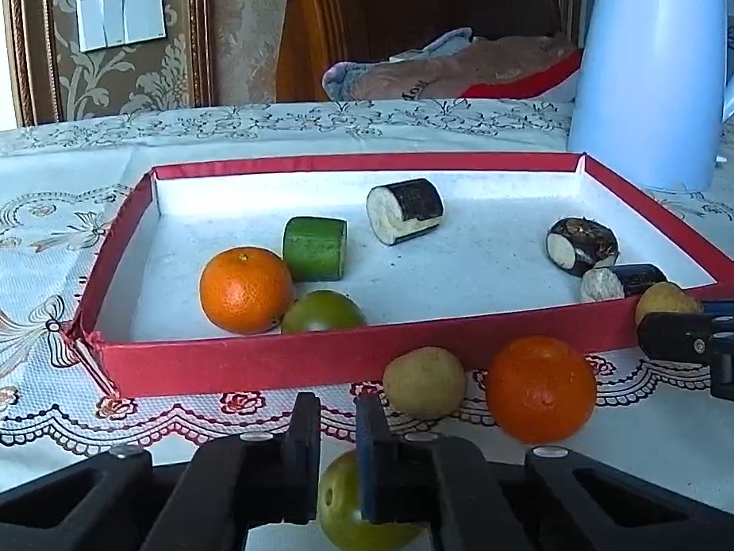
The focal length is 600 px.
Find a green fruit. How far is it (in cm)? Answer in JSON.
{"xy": [324, 311], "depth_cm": 24.0}
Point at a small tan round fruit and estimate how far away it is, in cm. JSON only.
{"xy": [424, 383], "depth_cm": 21.6}
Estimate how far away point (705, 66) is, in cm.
42.8
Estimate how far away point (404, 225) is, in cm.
34.1
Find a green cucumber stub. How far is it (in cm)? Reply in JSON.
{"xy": [314, 243], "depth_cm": 30.2}
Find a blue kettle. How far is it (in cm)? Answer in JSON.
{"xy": [654, 103], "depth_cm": 44.8}
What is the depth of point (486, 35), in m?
1.905
